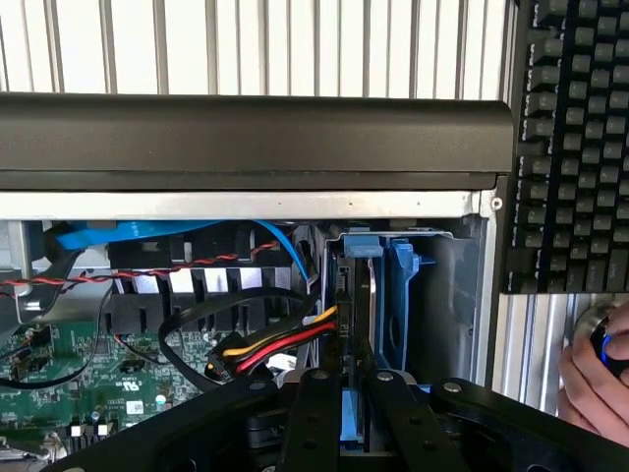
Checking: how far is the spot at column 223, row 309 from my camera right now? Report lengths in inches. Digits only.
9.3

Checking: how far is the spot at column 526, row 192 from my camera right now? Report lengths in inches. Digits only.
11.9

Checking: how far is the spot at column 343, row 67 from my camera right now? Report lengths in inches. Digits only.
12.4

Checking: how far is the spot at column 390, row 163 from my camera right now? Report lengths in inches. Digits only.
6.0

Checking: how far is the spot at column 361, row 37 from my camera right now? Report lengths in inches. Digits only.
12.4

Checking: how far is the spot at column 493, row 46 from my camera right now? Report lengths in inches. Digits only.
12.6

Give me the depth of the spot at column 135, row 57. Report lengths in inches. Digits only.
11.9

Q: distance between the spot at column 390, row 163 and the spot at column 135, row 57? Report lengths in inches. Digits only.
10.0

